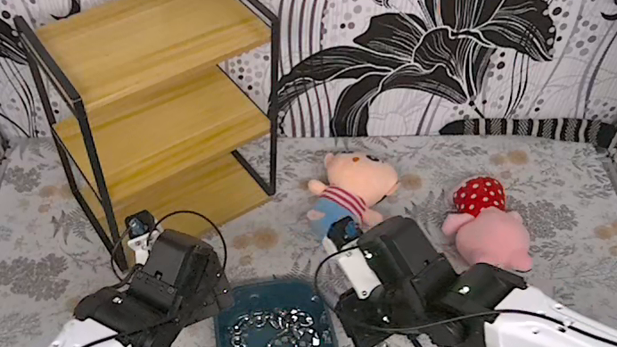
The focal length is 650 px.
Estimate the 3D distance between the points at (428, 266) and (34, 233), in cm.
72.0
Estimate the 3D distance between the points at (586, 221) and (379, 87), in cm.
42.7
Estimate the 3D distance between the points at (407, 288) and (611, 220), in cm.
65.7
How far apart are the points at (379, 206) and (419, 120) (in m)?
0.237
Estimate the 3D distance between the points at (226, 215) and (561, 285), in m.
0.554
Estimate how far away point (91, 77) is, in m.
0.836
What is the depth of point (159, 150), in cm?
99.1
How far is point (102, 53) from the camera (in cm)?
86.8
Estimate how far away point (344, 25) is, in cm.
109.2
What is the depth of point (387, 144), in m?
1.233
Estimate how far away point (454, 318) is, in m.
0.595
